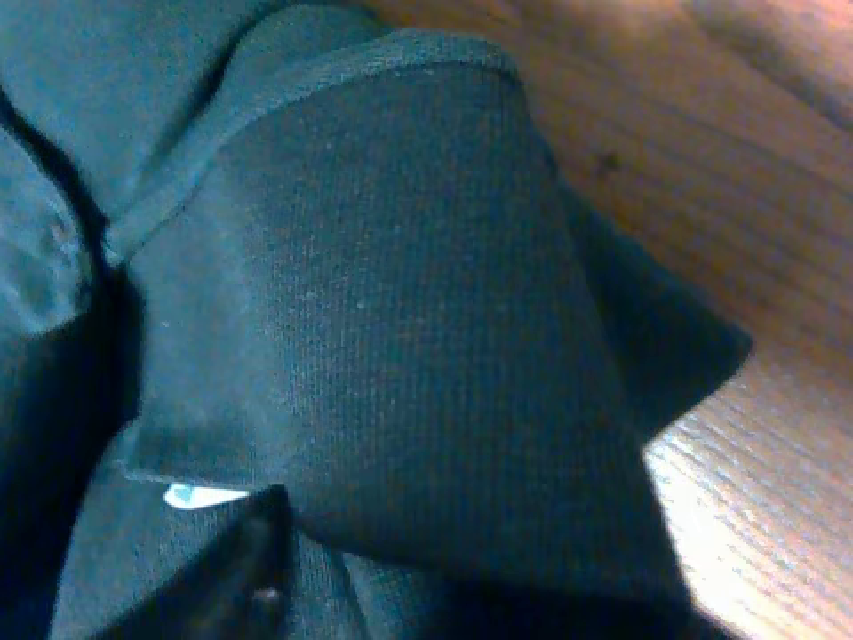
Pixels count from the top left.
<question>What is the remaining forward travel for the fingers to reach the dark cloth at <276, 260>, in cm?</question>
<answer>0.7 centimeters</answer>
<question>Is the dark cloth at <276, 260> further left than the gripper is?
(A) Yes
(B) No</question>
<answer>(A)</answer>
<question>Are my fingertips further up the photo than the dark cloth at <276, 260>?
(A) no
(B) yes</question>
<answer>(A)</answer>
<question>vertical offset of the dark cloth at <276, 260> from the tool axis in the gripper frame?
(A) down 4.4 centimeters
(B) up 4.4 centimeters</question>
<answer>(B)</answer>
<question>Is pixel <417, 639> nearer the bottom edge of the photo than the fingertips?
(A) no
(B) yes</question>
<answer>(B)</answer>
